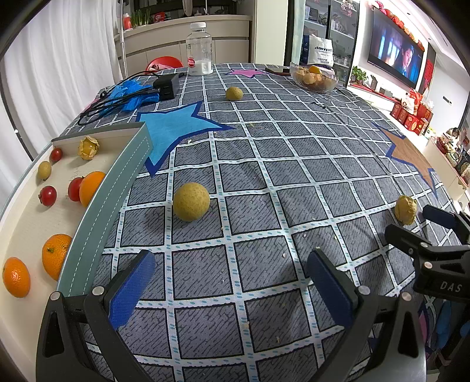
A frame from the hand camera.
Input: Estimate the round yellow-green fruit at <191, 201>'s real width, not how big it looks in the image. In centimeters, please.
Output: 2.5 centimeters
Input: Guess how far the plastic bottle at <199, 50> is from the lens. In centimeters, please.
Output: 33.5 centimeters
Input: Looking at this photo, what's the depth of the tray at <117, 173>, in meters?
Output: 0.127 meters
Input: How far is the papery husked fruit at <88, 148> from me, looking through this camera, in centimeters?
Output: 16.4 centimeters
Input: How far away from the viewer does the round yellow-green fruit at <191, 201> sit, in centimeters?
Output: 11.7 centimeters
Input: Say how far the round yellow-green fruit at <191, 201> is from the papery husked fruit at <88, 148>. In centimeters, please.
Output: 16.9 centimeters
